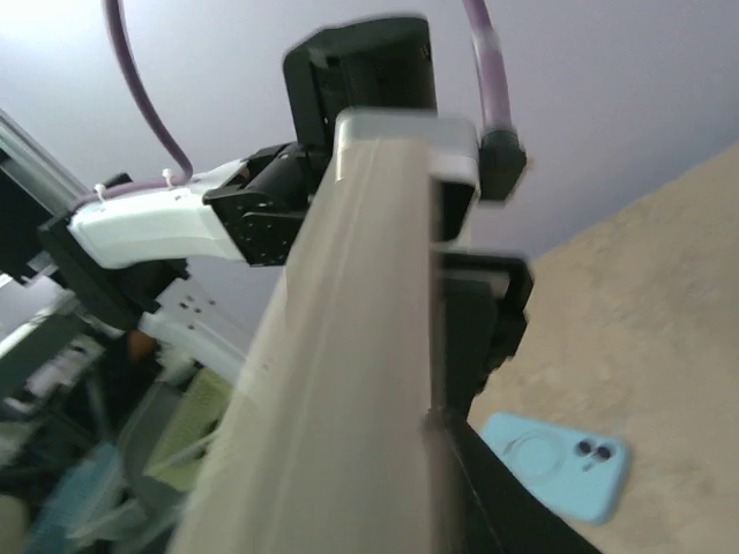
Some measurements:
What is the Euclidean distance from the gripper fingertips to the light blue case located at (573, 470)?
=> approx. 378 mm
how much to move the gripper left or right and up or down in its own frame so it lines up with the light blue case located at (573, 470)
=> right 177 mm, down 259 mm
